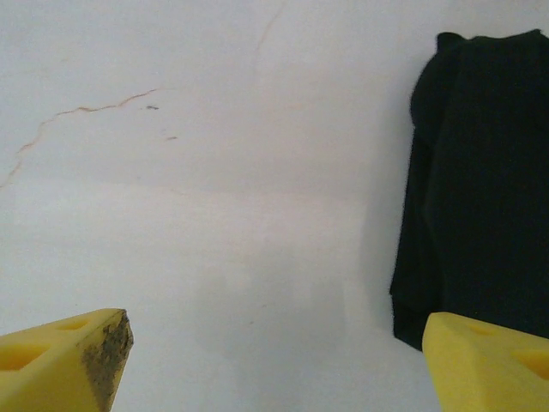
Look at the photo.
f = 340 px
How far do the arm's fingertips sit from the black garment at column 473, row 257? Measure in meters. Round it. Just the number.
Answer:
0.09
